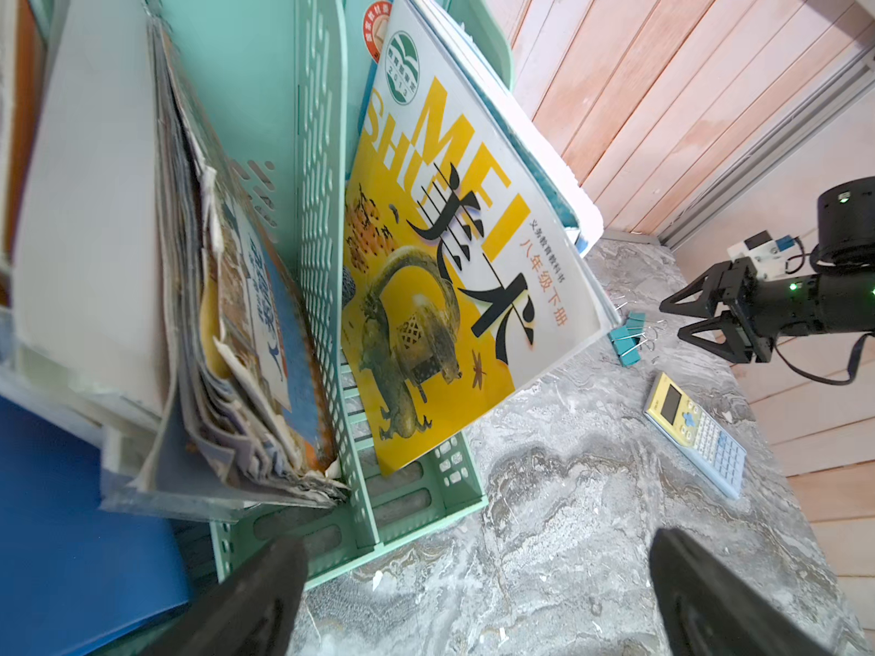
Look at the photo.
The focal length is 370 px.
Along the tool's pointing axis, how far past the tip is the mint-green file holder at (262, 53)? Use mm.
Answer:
Roughly 185 mm
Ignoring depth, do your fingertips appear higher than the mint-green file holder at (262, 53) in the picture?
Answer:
No
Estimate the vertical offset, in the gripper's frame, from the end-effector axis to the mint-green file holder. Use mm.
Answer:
Up by 127 mm
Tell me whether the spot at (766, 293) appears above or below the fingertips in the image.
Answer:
Above
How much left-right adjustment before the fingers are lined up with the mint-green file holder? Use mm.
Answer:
Left by 118 mm
